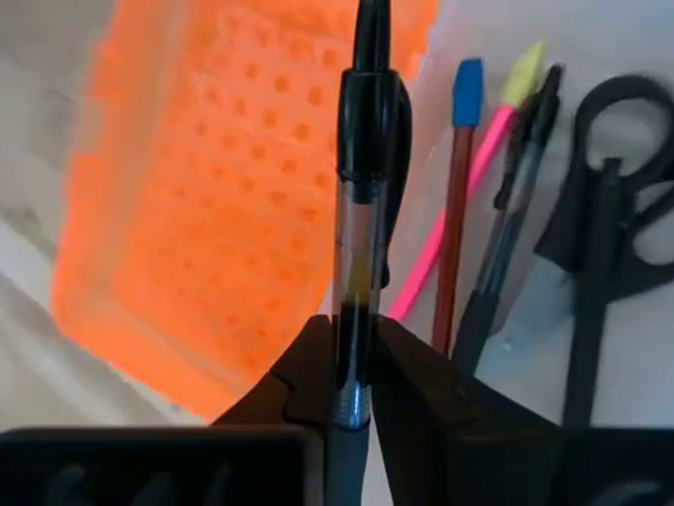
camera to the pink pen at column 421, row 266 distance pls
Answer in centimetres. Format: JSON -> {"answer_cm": 19.9}
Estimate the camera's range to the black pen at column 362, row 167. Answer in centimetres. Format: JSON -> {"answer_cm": 8.0}
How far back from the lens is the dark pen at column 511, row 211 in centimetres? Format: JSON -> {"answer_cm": 18.1}
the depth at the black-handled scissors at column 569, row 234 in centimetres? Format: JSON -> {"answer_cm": 17.5}
